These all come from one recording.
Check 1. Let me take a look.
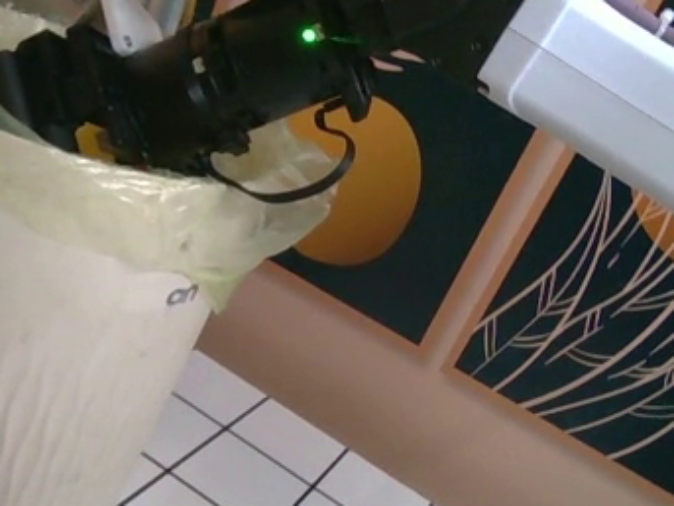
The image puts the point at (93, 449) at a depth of 17.3 inches.
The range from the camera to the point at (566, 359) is 30.1 inches.
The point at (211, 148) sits 15.5 inches from the camera.
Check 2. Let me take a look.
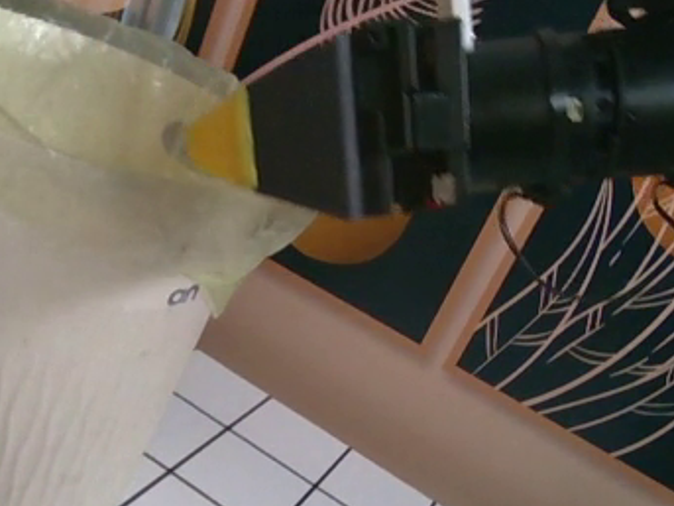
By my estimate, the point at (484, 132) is 11.4 inches from the camera.
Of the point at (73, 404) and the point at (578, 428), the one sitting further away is the point at (578, 428).
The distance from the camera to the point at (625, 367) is 29.3 inches.
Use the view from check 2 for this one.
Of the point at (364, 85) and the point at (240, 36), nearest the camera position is the point at (364, 85).
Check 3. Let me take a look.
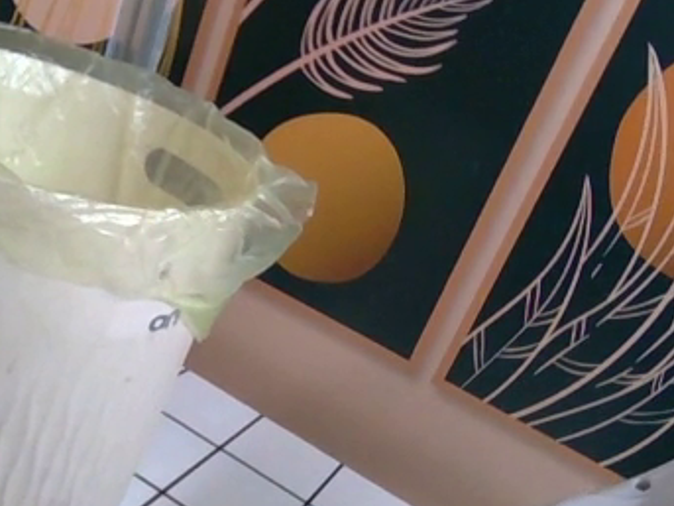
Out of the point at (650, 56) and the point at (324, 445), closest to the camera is the point at (650, 56).
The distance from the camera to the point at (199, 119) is 22.2 inches.
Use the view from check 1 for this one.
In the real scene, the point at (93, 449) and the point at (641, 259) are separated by 20.5 inches, point to point.
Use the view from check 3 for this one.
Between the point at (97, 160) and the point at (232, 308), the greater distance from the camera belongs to the point at (232, 308).
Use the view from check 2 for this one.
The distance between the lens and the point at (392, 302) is 32.2 inches.
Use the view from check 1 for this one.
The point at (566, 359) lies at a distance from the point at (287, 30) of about 20.4 inches.
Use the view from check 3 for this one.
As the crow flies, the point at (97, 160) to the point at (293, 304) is 12.8 inches.
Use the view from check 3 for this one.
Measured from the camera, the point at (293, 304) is 33.7 inches away.
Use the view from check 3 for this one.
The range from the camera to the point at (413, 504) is 33.0 inches.
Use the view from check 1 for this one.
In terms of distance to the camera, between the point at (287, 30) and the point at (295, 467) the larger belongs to the point at (295, 467).
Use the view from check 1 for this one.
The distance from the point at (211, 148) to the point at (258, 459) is 15.5 inches.
